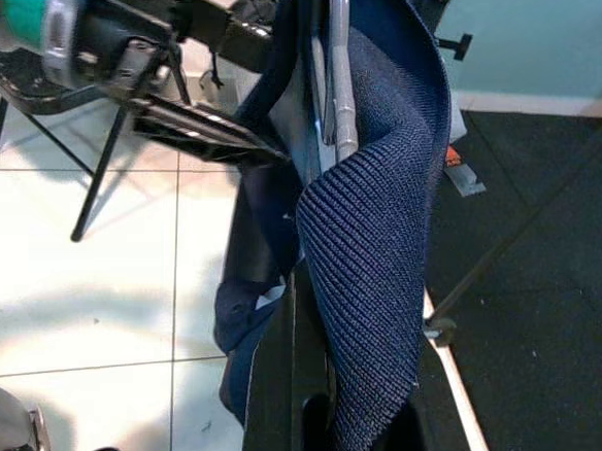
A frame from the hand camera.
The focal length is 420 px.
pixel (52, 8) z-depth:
17.8 cm
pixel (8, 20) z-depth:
18.1 cm
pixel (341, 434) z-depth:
6.4 cm
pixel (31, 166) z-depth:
104.0 cm
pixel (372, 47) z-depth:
10.9 cm
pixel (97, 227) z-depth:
97.2 cm
